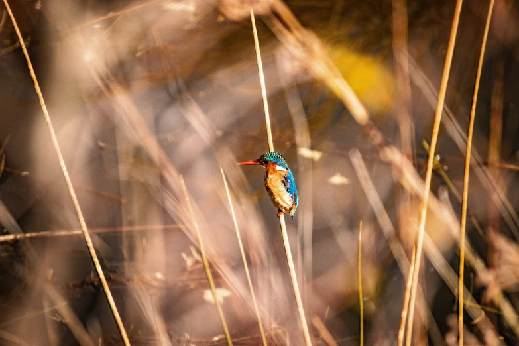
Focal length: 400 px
> To grasp the small bird perched at (x=278, y=182), what opening width is needed?
1. 0.019 meters 2. 0.004 meters 3. 0.039 meters 4. 0.009 meters
3
> How wide is the vertical reed stem at (x=244, y=260), for grasping purposes?
0.006 meters
> What's the distance from my viewpoint to the vertical reed stem at (x=244, y=260)?
1. 0.310 meters 2. 0.590 meters
2
